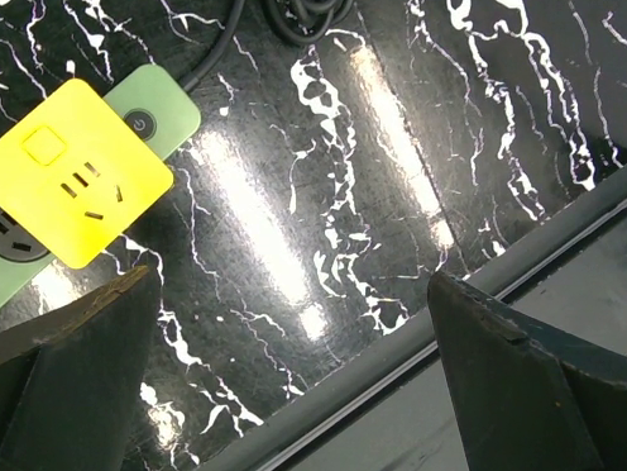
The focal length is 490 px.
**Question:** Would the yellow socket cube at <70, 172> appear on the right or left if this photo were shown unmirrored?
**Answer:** left

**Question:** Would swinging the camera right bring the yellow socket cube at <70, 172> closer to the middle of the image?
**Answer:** no

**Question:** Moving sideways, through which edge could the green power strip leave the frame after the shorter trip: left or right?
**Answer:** left

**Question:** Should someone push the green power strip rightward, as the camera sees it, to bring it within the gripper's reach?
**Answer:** yes

